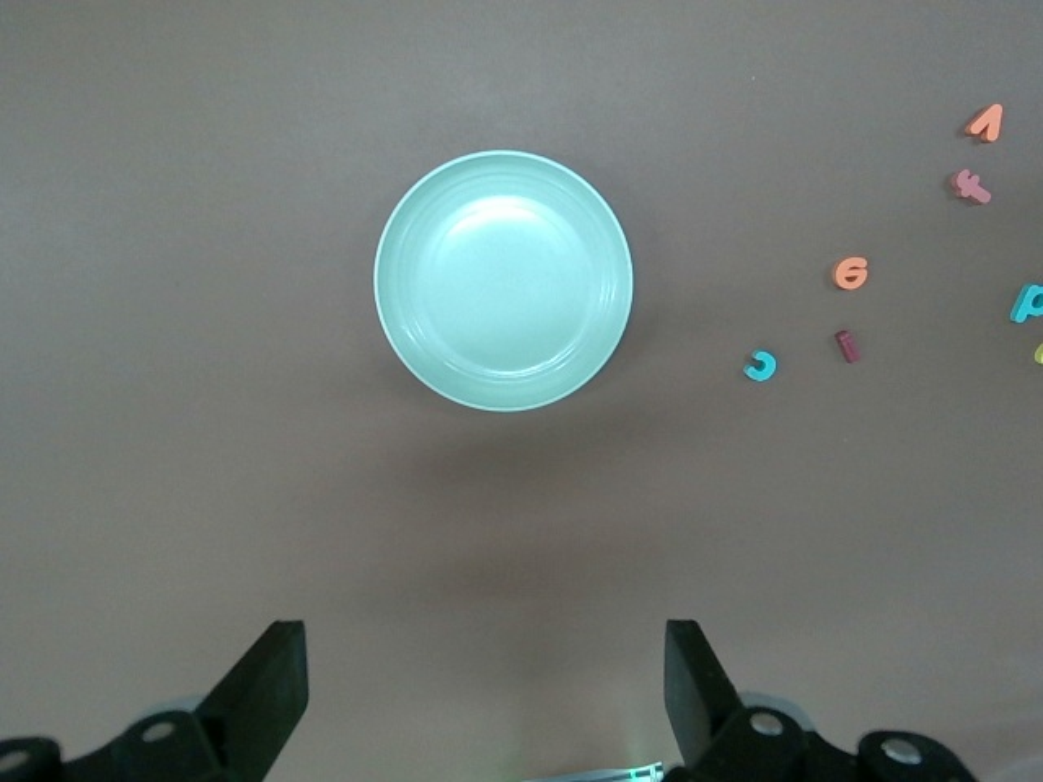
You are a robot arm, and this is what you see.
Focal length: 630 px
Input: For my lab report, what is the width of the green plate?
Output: 19.6cm.
